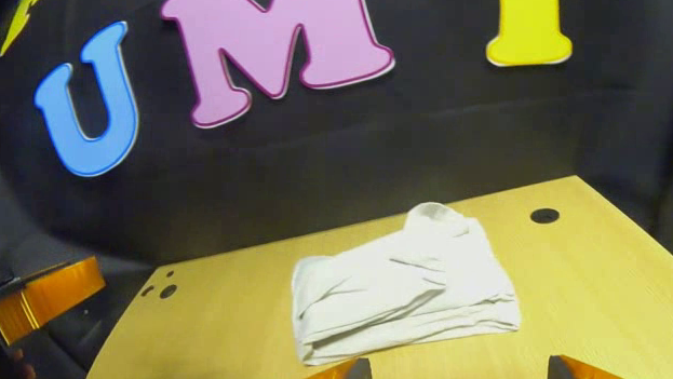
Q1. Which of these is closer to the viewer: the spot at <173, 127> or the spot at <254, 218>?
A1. spot at <173, 127>

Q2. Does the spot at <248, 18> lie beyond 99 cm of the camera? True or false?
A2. false

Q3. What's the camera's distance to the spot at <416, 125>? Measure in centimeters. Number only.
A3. 61.8

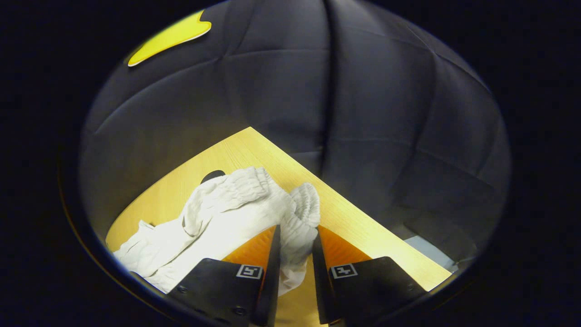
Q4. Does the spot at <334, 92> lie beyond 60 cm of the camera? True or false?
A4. false

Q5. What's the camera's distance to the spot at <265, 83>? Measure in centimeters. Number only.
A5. 27.4

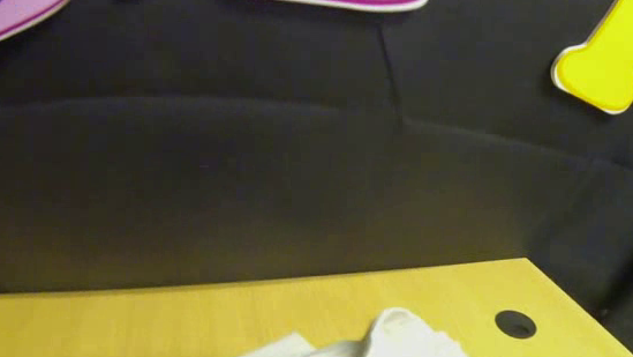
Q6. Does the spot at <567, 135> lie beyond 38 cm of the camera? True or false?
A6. false

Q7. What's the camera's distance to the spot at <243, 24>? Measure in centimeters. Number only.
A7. 18.7

